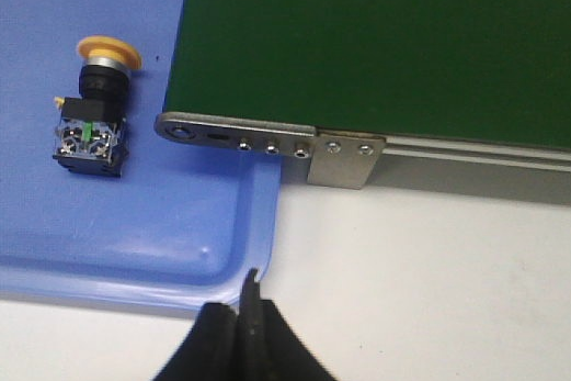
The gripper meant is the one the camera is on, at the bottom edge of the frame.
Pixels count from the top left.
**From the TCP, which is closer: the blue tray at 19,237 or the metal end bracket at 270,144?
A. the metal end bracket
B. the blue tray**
A.

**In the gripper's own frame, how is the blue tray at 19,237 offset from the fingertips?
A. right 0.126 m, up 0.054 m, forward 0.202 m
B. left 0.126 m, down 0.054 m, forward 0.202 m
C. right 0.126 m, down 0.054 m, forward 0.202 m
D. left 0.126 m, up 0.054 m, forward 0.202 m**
B.

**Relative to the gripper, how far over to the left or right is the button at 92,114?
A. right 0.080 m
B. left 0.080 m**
B.

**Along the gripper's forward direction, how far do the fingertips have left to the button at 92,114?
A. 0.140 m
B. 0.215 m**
B.

